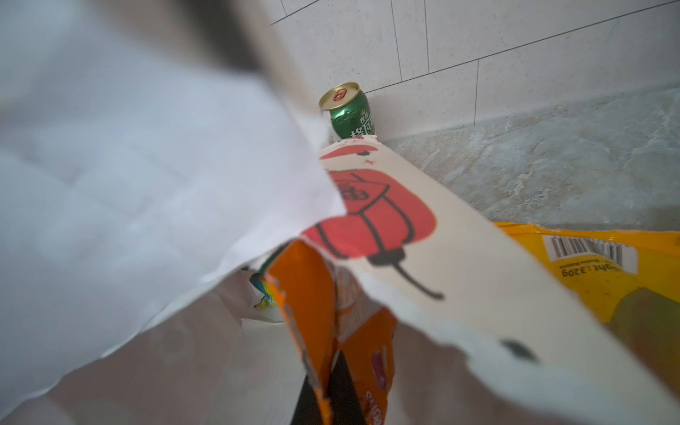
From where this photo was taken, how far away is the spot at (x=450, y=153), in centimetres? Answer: 33.1
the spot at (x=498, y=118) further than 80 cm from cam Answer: No
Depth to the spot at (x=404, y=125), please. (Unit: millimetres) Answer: 400
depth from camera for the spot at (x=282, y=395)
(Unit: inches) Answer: 9.1
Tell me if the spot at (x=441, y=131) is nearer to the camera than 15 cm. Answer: No
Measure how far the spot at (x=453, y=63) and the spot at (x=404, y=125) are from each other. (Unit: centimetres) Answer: 10.0
